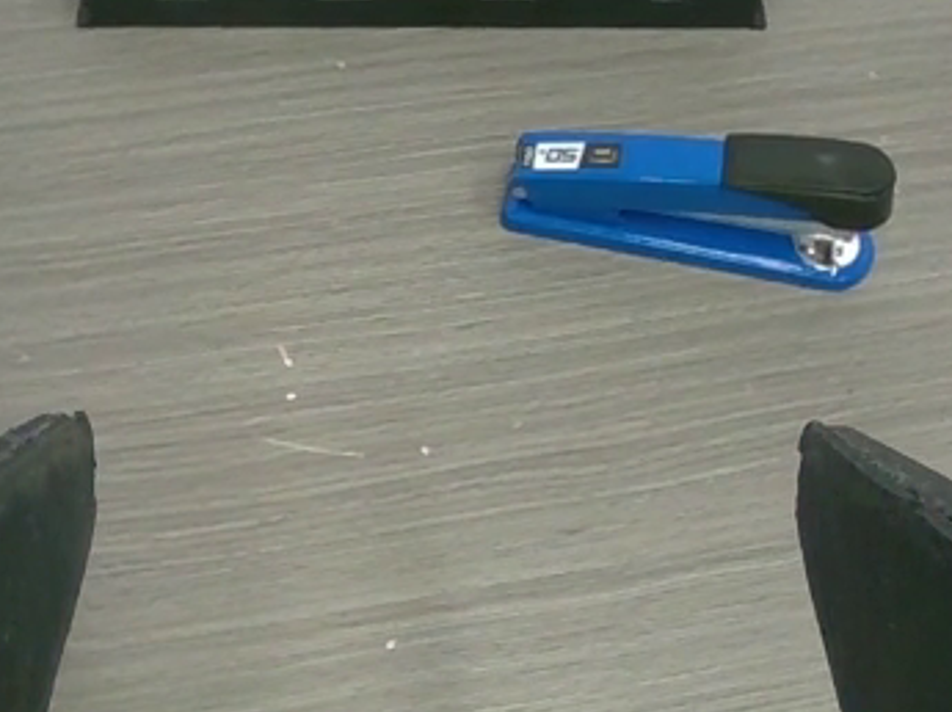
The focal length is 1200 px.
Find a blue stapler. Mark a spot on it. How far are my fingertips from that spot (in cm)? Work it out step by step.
Where the fingertips would meet: at (443, 441), depth: about 14.9 cm
Blue stapler: at (760, 205), depth: about 45.5 cm
Forward = object depth - fingertip depth = 45.5 - 14.9 = 30.6 cm
Right of the fingertips: about 11.6 cm
Down from the fingertips: about -5.3 cm
Distance = sqrt(forward^2 + right^2 + down^2) = sqrt(30.6^2 + 11.6^2 + (-5.3)^2) = 33.2 cm
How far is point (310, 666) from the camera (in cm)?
41.0
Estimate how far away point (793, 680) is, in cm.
41.3
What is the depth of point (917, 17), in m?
0.56
